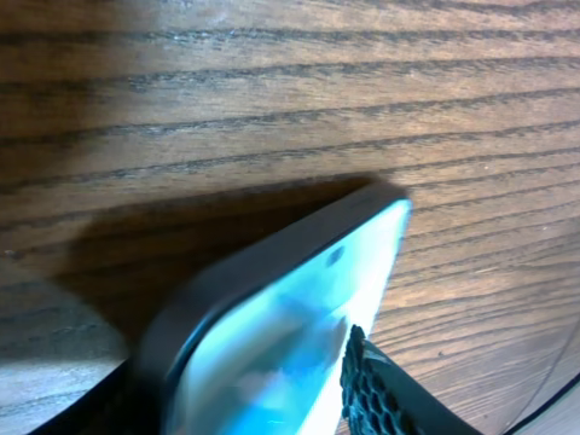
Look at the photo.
Which is the far one, the spot at pixel <383, 226> or the spot at pixel <170, 225>?
A. the spot at pixel <170, 225>
B. the spot at pixel <383, 226>
B

Is the spot at pixel <112, 303> less than 5.8 centimetres out from the lens?
A. No
B. Yes
A

What's the depth of the spot at pixel <336, 186> in this frame?
A. 16.0 centimetres
B. 26.9 centimetres
C. 5.6 centimetres
D. 9.5 centimetres
D

Distance of the spot at pixel <90, 268> from the lens?
A. 15.0 centimetres
B. 7.5 centimetres
C. 30.0 centimetres
B

the camera and the spot at pixel <38, 278> more than 4 centimetres apart?
A. No
B. Yes
B

